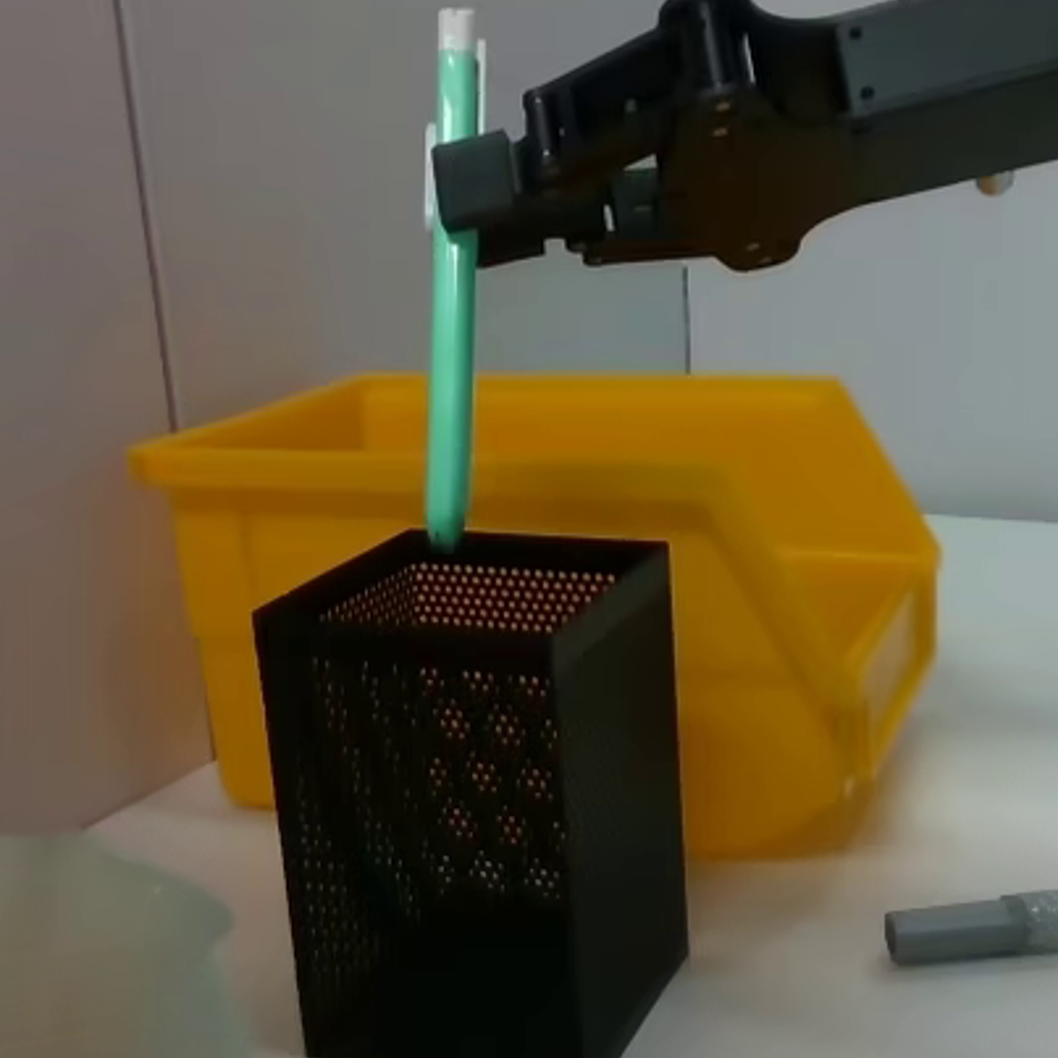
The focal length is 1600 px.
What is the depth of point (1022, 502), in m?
0.841
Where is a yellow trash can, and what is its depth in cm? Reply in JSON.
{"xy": [788, 521], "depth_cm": 55.0}
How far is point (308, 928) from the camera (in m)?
0.367
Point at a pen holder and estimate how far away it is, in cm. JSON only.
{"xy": [473, 699], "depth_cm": 33.3}
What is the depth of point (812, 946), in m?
0.420
